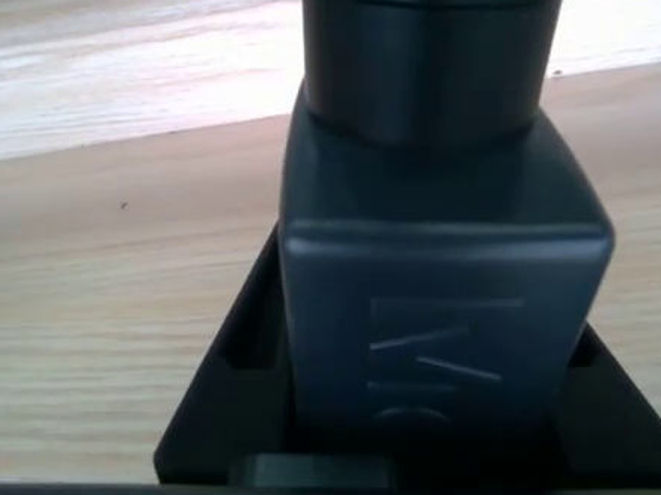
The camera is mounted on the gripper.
> Is the bottle at [441, 271] nearer than 1 in to the camera or not? Yes or no?
No
> what is distance of pixel [97, 164] to the camera
In inches, please.
The photo places pixel [97, 164] at a depth of 15.1 in.
> Which one is deeper in the image, pixel [249, 23] or pixel [109, 443]?
Of pixel [109, 443] and pixel [249, 23], the more remote from the camera is pixel [249, 23].
> Between pixel [119, 125] and pixel [634, 74], which is nearer the lens?
Of pixel [634, 74] and pixel [119, 125], the camera is closer to pixel [634, 74].
> How far does pixel [634, 74] sit from the bottle at [441, 271] in inches?
Measured point to point, the bottle at [441, 271] and pixel [634, 74] are 12.3 in apart.
> Find the distance between pixel [178, 24] and the camera. In inches, please.
The camera depth at pixel [178, 24] is 13.8 in.
> Distance of pixel [286, 23] from the lens in inches?
Pixel [286, 23] lies at roughly 13.2 in from the camera.
